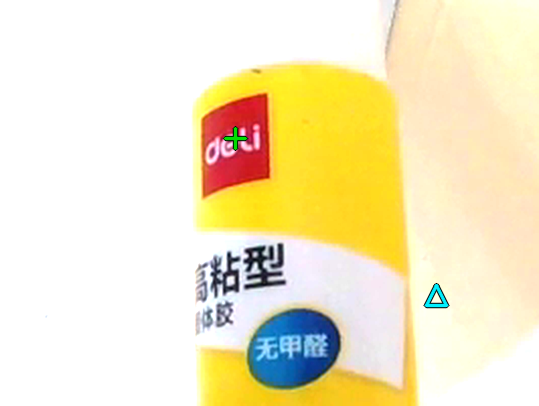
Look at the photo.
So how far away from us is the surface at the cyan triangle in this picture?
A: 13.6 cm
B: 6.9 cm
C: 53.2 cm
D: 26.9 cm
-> A
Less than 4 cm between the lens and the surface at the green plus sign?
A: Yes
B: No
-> B
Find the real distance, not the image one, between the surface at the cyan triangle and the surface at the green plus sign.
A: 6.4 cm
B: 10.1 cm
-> A
